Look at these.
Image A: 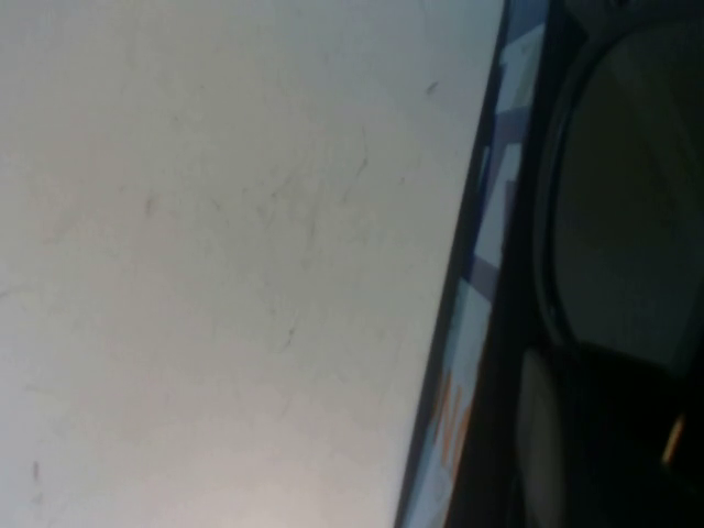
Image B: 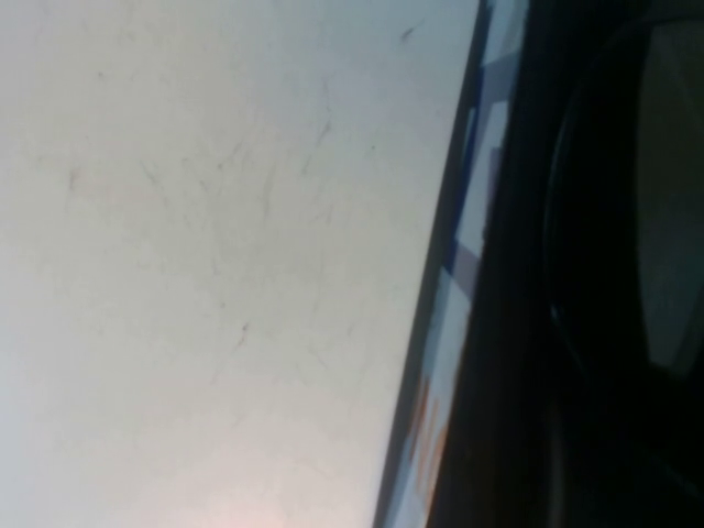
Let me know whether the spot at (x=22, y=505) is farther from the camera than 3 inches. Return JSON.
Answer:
{"value": true}
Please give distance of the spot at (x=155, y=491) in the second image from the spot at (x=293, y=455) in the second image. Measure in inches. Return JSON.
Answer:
{"value_in": 1.3}
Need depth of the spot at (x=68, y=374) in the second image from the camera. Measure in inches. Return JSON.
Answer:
{"value_in": 6.0}
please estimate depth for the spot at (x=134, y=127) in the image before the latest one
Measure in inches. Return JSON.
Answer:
{"value_in": 6.8}
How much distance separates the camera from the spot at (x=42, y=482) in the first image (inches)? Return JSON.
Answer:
{"value_in": 7.1}
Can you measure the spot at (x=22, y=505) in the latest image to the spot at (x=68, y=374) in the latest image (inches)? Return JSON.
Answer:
{"value_in": 1.4}
